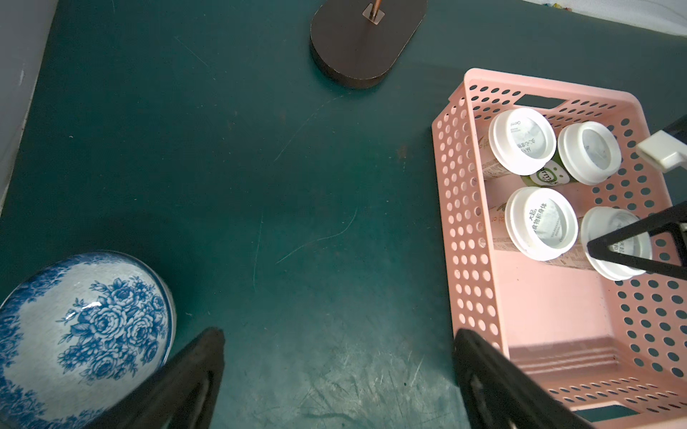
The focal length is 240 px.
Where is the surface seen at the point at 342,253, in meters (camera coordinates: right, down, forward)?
(0.004, 0.049, 0.274)

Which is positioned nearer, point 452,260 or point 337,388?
point 337,388

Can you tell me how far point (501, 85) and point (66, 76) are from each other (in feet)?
1.57

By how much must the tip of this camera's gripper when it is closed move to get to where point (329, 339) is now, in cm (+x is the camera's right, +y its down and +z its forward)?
(-1.1, 7.9, 15.7)

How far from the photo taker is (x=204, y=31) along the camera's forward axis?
11.79 inches

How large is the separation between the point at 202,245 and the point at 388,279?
205mm

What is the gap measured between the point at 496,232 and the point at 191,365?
11.65 inches

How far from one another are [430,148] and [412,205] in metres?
0.08

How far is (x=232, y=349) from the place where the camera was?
23.4 centimetres

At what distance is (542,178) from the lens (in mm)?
315

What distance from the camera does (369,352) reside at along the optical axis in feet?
0.84

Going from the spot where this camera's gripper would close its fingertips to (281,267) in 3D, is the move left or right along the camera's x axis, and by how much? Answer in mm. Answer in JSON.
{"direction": "left", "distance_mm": 62}

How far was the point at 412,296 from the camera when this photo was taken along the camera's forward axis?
0.28 m

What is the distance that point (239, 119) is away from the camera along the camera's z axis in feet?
0.93

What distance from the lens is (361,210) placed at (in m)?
0.29

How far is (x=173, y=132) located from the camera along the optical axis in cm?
26.7

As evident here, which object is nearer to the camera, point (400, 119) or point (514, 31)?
point (400, 119)

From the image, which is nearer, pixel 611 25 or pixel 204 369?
pixel 204 369

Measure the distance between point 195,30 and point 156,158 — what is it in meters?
0.16

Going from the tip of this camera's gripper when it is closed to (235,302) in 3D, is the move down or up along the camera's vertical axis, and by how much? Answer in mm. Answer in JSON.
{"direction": "down", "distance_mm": 40}

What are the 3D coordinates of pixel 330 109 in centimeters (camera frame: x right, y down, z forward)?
(-1.2, -11.8, 30.9)

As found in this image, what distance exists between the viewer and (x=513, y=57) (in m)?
0.39

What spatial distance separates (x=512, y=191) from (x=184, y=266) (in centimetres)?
41.4

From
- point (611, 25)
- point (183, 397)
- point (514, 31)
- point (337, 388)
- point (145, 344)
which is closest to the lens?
point (183, 397)

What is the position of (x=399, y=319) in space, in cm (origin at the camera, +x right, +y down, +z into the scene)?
(6.7, 11.8, 27.0)

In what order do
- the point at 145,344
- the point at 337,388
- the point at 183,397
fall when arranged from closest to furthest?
the point at 183,397, the point at 145,344, the point at 337,388

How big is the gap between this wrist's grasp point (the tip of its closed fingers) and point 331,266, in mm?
174
